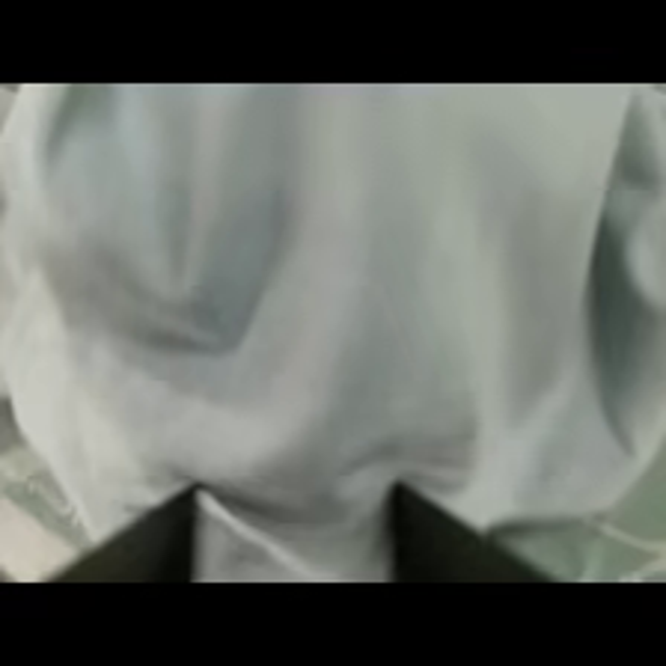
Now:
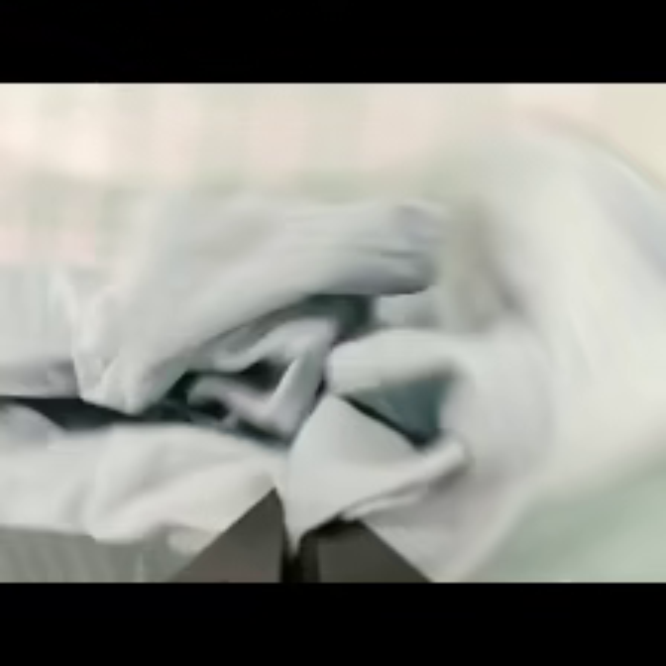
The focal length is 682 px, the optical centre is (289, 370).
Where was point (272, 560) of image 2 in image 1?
on the gripper
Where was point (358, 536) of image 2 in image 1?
on the gripper
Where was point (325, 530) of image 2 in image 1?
on the gripper
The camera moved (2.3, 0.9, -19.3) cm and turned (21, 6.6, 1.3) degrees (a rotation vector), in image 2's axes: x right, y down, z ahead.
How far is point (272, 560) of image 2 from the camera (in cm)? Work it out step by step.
Same point in image 1: it moves with the camera, so can't triangulate
Depth ~ 14.2 cm
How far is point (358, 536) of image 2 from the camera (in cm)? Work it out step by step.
Same point in image 1: it moves with the camera, so can't triangulate
Depth ~ 15.3 cm
